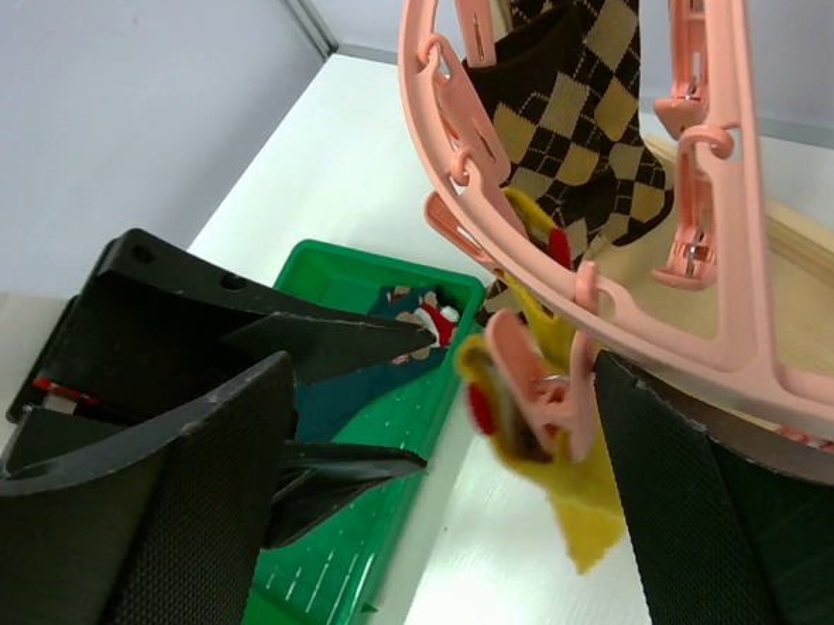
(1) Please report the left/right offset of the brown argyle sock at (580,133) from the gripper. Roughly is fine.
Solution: 3 inches right to line up with the brown argyle sock at (580,133).
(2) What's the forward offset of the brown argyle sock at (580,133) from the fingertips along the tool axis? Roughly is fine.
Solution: Close to 9 inches.
